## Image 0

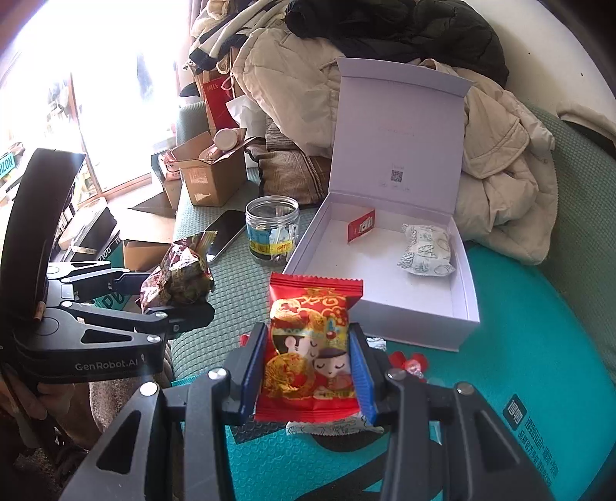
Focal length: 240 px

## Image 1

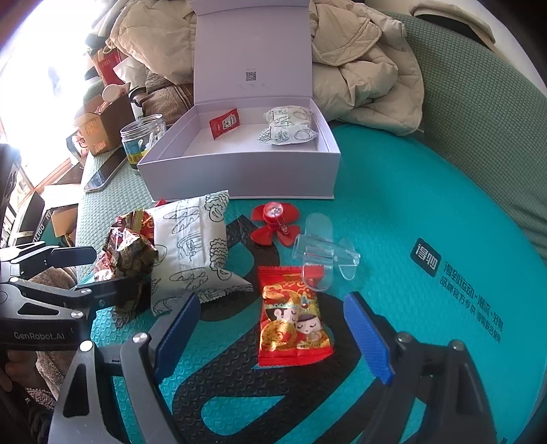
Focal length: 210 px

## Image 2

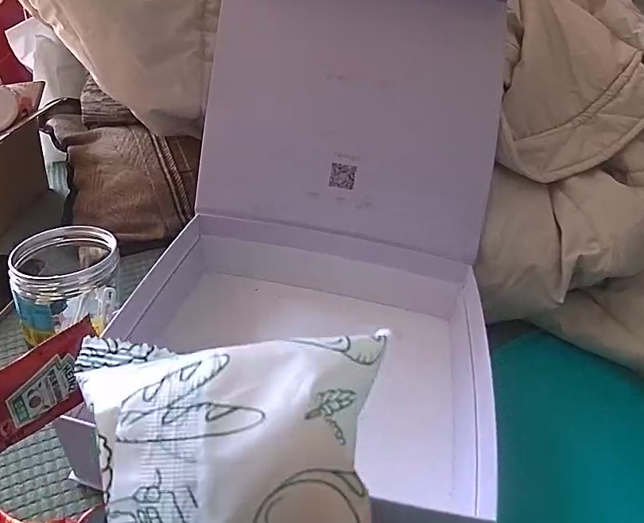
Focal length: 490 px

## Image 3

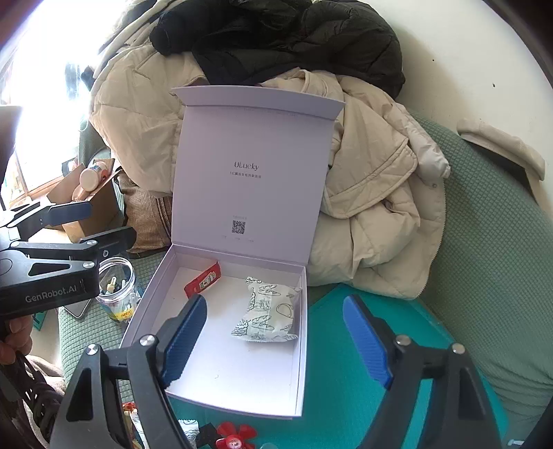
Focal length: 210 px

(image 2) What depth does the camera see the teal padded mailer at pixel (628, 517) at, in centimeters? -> 26.0 cm
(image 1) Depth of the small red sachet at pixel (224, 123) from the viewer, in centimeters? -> 32.3 cm
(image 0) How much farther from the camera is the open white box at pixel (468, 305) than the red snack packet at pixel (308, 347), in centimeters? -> 12.3 cm
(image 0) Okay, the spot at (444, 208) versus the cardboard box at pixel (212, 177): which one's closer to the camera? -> The spot at (444, 208)
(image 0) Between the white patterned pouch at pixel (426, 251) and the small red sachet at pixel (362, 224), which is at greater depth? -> The small red sachet
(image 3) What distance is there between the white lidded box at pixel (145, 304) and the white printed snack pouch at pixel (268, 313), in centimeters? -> 17.2 cm
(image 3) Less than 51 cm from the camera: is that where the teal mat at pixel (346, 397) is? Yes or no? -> Yes
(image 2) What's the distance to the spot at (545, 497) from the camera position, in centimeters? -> 26.7 cm
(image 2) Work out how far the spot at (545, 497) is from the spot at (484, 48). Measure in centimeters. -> 32.3 cm
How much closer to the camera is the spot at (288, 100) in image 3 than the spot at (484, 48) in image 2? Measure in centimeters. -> 11.9 cm
